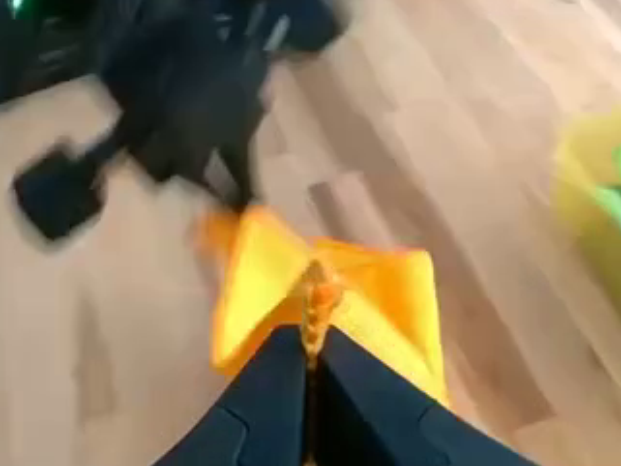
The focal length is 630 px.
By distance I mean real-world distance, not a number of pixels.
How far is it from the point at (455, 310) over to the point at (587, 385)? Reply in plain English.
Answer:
The distance is about 9.1 centimeters.
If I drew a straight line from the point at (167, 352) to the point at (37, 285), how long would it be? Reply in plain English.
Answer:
approx 12.6 centimeters
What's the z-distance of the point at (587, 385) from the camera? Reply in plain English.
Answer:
40.6 centimeters or so.
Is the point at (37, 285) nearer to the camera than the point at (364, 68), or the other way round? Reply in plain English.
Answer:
Closer: the point at (37, 285)
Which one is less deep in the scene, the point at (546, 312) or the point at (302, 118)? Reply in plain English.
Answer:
The point at (546, 312) sits closer.
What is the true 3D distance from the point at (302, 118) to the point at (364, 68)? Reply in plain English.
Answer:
I'd say 7.6 centimeters.
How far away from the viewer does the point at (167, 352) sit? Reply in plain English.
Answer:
About 43.4 centimeters from the camera.
